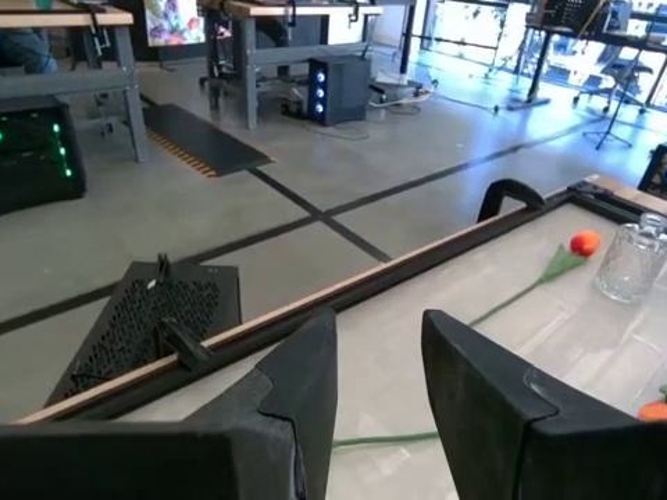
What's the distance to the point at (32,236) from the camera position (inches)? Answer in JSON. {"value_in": 82.1}
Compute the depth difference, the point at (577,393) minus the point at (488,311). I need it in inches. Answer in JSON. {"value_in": -18.8}
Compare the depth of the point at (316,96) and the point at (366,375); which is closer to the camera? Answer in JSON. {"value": "point at (366,375)"}
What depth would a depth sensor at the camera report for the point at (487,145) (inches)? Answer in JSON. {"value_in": 138.6}
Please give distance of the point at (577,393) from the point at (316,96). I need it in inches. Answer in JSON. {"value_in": 145.3}
